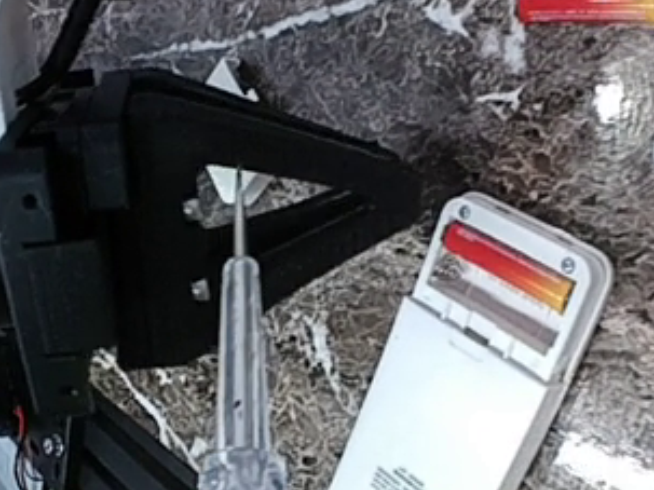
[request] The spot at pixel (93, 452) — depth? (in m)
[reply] I'd estimate 0.388 meters.
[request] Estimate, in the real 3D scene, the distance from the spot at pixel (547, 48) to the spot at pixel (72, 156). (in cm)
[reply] It's about 13.6 centimeters.
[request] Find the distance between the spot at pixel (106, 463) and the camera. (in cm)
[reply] About 37.8 centimeters.
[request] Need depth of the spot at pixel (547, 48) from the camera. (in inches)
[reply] I'd estimate 8.0 inches.
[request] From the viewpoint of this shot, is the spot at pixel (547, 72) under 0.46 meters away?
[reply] yes
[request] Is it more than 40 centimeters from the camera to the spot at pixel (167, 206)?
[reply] no
